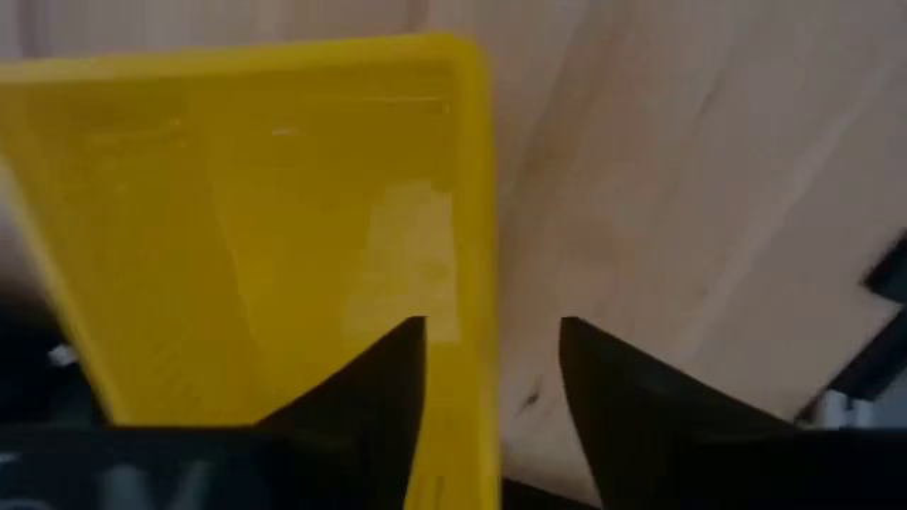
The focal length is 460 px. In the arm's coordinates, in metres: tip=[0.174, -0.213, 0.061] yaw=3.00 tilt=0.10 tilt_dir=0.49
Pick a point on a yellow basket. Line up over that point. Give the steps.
Yellow basket: at (271, 228)
Where the gripper would land: (498, 224)
Offset right in the picture ≈ -0.092 m
Offset up in the picture ≈ 0.000 m
Picture right, in the arm's axes = (cos(yaw), sin(yaw)) = (cos(3.00), sin(3.00)) = (-0.990, 0.141)
Picture up, in the arm's axes = (-sin(yaw), cos(yaw)) = (-0.141, -0.990)
Move = offset right × picture right + offset up × picture up = -0.092 × (-0.990, 0.141) + 0.000 × (-0.141, -0.990) = (0.091, -0.013) m
Goal = tip + move = (0.174, -0.213) + (0.091, -0.013) = (0.265, -0.226) m
Distance to move = √(0.091² + (-0.013)²) = 0.092 m
Already lined up (within 0.02 m)? 0.092 ≥ 0.02, so no
